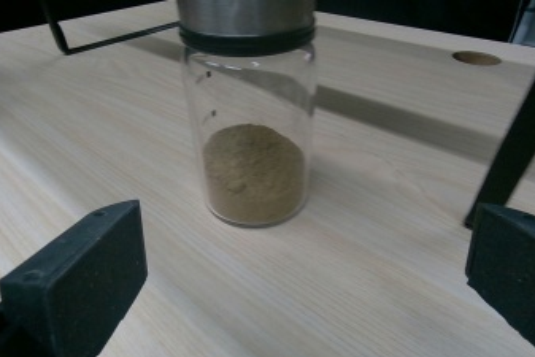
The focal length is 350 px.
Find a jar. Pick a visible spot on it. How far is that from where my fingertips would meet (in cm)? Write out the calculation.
Where the fingertips would meet: at (299, 210), depth ≈ 11.2 cm
Jar: at (248, 61), depth ≈ 7.4 cm
Forward = object depth - fingertip depth = 7.4 - 11.2 = -3.8 cm
Right of the fingertips ≈ -1.4 cm
Down from the fingertips ≈ -3.4 cm
Total distance = sqrt(forward^2 + right^2 + down^2) = sqrt((-3.8)^2 + (-1.4)^2 + (-3.4)^2) = 5.3 cm
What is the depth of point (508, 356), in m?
0.07
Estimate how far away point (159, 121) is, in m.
0.15
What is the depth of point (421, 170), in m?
0.12
